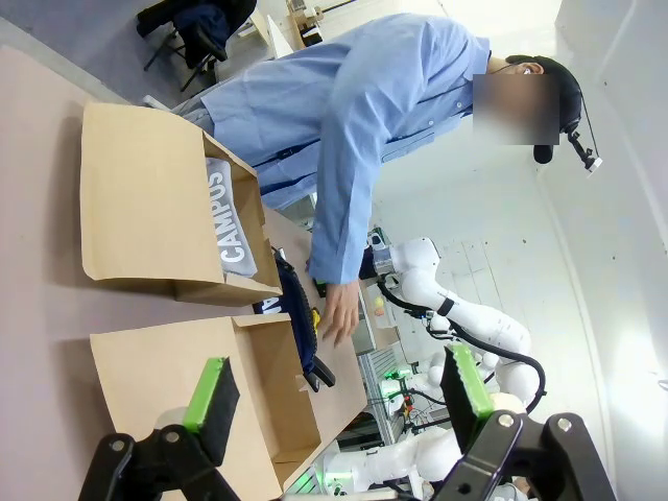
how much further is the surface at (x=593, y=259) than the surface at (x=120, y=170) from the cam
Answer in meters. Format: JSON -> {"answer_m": 2.42}
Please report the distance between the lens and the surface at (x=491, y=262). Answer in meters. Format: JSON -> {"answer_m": 3.41}
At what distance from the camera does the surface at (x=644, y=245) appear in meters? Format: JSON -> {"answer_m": 2.03}
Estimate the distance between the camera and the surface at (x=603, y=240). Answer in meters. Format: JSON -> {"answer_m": 2.57}
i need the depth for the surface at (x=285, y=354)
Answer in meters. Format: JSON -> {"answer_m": 0.61}
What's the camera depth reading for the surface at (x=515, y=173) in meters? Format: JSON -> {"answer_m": 3.52}
